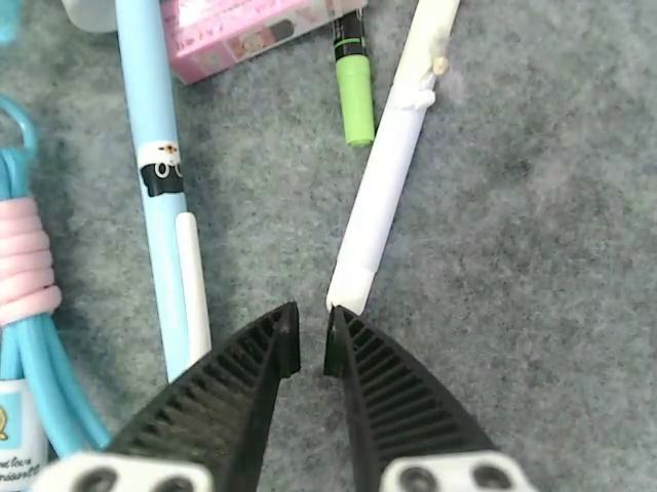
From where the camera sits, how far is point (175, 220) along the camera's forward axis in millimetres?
120

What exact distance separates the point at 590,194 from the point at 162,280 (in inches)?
5.22

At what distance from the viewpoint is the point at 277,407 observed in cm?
13.2

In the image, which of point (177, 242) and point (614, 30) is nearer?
point (177, 242)

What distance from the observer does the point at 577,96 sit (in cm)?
15.2

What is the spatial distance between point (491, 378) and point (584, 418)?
0.03 metres

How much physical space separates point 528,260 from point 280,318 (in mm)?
81

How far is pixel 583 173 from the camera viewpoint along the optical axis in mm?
150

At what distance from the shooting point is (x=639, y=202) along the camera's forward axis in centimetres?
15.1

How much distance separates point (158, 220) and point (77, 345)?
0.04 m

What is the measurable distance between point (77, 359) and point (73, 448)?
27 mm

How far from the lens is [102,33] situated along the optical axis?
0.446 feet

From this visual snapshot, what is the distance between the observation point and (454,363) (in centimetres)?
14.0

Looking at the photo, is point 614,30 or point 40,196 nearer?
point 40,196

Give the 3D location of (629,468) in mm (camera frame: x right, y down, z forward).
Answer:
(91, 70, 144)

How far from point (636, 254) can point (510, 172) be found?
0.05 meters

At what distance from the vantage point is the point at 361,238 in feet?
0.43

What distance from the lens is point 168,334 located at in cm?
12.1

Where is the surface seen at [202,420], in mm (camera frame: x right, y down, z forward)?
(-25, 32, 84)

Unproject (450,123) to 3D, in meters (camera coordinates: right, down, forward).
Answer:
(0.035, -0.039, 0.146)
